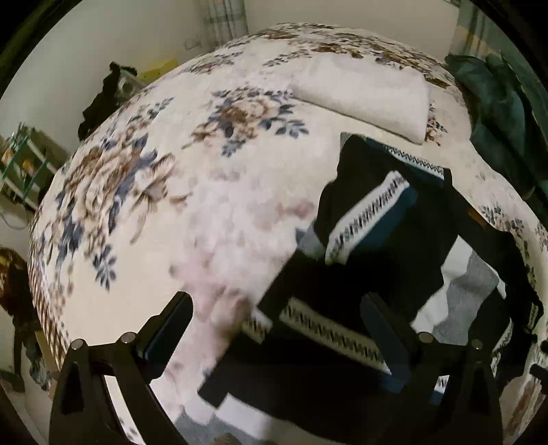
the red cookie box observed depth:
can't see any red cookie box
white pillow (x, y):
(363, 92)
3D distance between pixel (213, 394) and pixel (302, 372):
9.2 centimeters
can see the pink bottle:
no
pixel (374, 163) depth estimate:
24.2 centimeters
